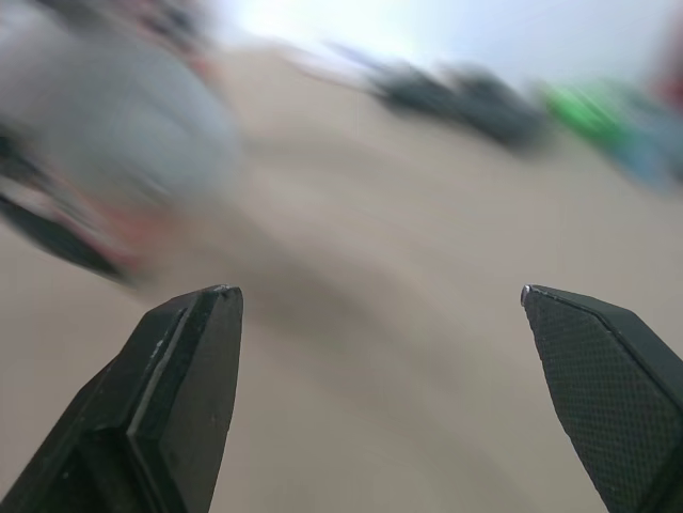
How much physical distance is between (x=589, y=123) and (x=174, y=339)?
553 millimetres

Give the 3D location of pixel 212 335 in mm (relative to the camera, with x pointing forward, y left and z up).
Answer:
(76, 24, -14)

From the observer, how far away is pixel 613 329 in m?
0.071

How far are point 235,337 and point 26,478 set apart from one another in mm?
45

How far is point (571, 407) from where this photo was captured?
8.2cm

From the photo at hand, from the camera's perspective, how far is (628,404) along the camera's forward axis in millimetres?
65

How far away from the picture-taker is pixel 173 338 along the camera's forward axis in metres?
0.067

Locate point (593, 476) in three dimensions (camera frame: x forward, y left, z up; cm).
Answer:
(7.4, -4.4, -3.9)

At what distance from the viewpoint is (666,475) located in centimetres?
5.9

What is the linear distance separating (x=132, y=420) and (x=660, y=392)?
0.072 meters

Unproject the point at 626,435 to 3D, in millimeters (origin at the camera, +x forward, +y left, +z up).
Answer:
(65, -44, -28)

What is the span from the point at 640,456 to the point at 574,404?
0.060ft

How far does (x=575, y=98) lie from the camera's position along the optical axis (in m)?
0.502

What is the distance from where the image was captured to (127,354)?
64 mm

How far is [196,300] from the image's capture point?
3.04 inches

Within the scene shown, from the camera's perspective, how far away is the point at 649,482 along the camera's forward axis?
6.0 centimetres

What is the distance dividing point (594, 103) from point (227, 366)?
548 millimetres
